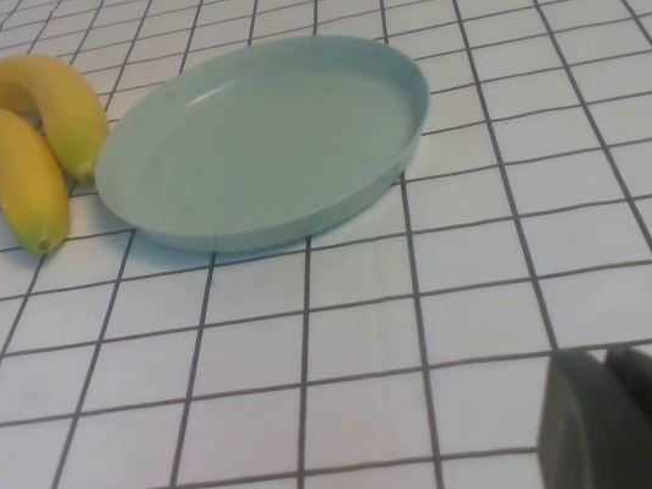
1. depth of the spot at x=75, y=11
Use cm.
72.1cm, roughly.
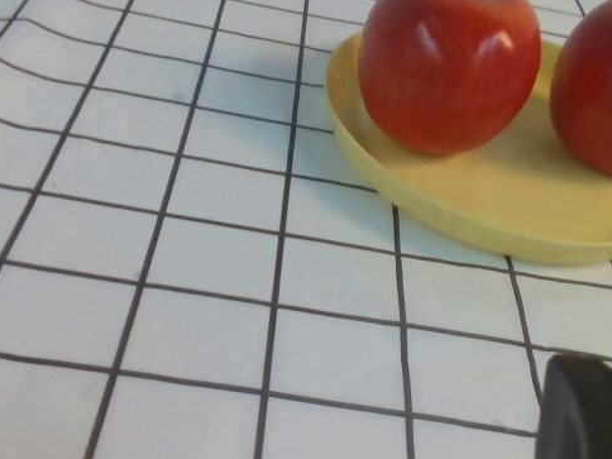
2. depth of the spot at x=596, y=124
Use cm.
35.0cm, roughly.
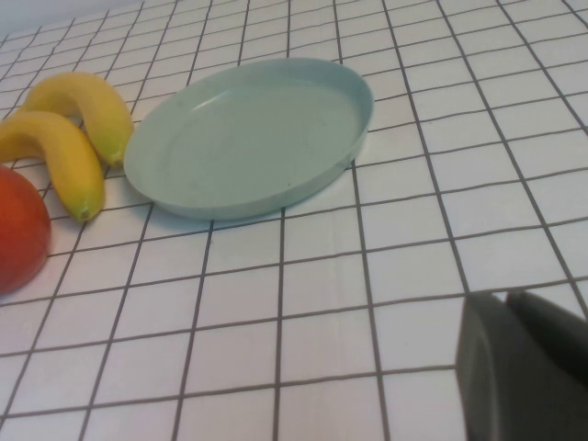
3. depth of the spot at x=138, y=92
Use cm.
57.1cm, roughly.
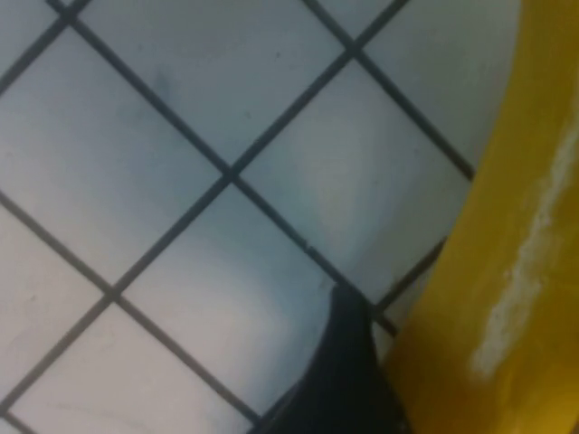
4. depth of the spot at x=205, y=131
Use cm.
16.1cm, roughly.
